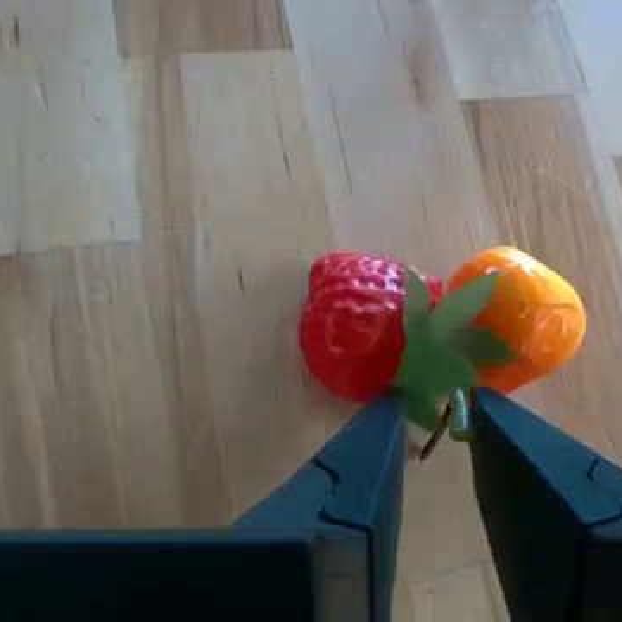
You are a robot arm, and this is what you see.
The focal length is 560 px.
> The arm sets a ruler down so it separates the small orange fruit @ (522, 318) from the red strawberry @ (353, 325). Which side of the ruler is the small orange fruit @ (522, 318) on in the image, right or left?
Right.
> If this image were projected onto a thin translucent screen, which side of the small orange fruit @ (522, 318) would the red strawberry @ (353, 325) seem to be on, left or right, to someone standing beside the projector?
Left.
